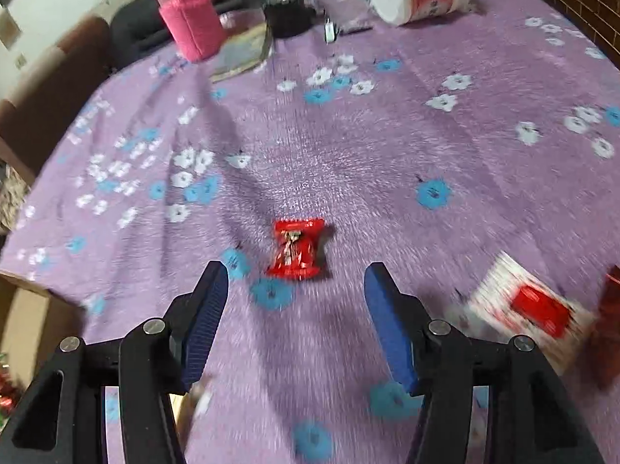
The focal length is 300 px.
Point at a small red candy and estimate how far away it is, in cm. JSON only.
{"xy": [298, 249], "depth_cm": 17.9}
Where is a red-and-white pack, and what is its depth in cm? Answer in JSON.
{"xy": [529, 309], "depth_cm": 11.0}
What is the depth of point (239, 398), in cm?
14.1
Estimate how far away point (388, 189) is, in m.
0.193
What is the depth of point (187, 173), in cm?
26.1
